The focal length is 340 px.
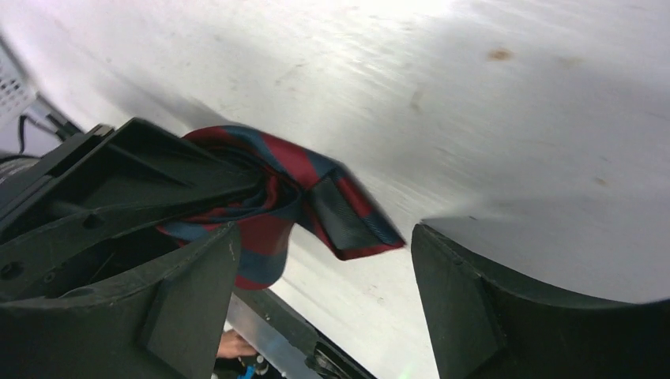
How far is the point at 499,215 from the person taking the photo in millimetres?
116

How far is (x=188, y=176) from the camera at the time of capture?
182 millimetres

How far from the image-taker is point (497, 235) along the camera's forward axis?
0.122m

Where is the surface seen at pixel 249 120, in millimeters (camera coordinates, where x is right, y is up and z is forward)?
(-45, 37, 184)

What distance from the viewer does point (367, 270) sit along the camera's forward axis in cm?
20.5

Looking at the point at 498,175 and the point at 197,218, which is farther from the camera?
the point at 197,218

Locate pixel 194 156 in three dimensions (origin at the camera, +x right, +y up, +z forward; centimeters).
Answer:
(-7.7, 1.8, 19.2)

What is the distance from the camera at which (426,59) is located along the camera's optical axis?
0.098 m

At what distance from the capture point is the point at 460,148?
109 millimetres

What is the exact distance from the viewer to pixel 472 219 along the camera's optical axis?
125mm

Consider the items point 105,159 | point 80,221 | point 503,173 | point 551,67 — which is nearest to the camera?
point 551,67

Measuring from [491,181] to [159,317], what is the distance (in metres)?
0.101

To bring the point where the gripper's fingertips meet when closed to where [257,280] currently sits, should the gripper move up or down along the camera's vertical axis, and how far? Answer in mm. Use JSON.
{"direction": "down", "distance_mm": 31}

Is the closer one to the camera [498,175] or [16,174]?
[498,175]

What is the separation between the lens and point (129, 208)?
0.522ft

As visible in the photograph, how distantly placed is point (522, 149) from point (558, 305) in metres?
0.050

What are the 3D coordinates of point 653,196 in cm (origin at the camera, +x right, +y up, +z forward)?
(7.7, -0.2, 8.1)

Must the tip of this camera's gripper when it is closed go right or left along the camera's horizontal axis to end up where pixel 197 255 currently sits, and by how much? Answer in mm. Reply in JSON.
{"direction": "left", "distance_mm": 38}

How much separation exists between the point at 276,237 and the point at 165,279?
0.096 m

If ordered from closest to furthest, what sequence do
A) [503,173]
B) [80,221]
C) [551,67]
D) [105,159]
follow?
[551,67] → [503,173] → [80,221] → [105,159]

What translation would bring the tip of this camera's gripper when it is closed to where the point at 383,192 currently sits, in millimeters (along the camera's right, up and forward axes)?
(25, 17, 0)

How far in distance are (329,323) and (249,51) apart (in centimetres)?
26.0

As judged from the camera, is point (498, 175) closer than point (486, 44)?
No

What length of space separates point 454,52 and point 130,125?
17.1 centimetres

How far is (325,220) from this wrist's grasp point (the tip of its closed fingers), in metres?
0.035

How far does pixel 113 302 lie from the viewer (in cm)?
6.6

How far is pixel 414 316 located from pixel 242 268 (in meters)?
0.105
